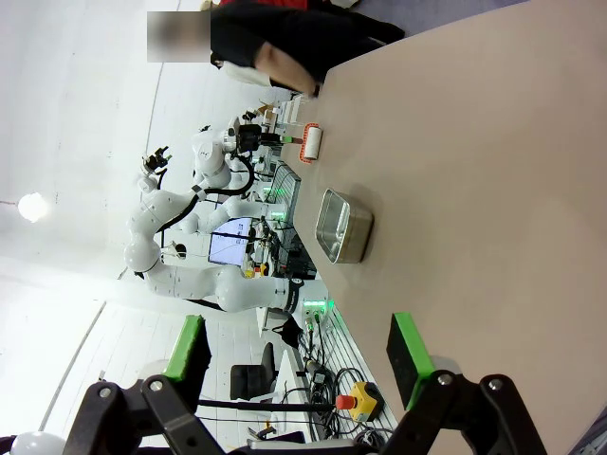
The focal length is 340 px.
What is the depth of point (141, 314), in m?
3.54
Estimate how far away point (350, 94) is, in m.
0.88
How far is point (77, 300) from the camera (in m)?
3.29
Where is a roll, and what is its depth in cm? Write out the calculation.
Pixel: (315, 133)
Edges: (310, 159), (315, 127)
Size in pixels = sqrt((315 - 310)^2 + (159 - 127)^2) = 32 px
Actual size ≈ 10.7 cm
Distance from the camera = focal length * actual size / size in pixels = 340 * 10.7 / 32 = 113.7 cm
